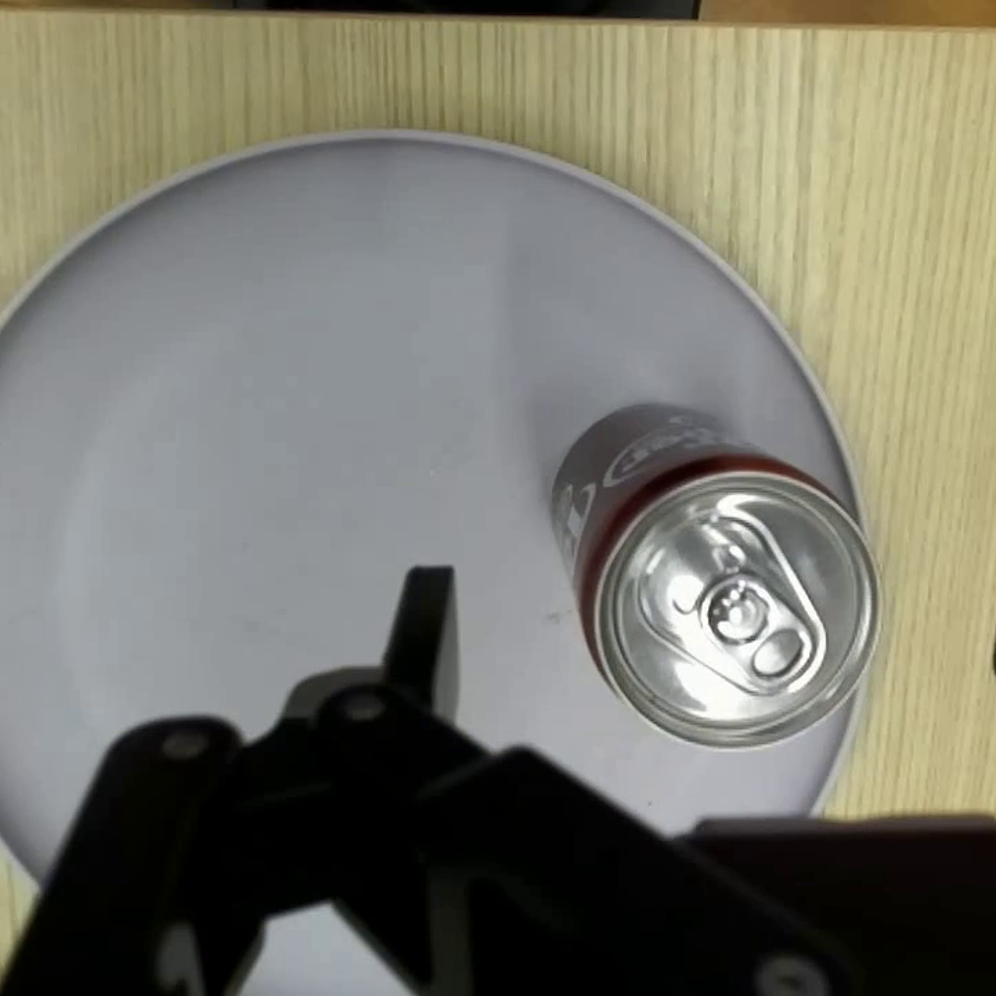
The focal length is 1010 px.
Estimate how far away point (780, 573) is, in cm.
18.7
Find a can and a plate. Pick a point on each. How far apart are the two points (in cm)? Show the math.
Can: pixel (711, 541), depth ≈ 18.5 cm
Plate: pixel (292, 378), depth ≈ 28.0 cm
Gap across the image ≈ 10.8 cm
Depth gap = 28.0 - 18.5 = 9.5 cm
Total distance = √(gap across the image² + depth gap²) = √(10.8² + 9.5²) = 14.4 cm
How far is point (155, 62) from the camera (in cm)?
26.6
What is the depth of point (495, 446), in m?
0.285
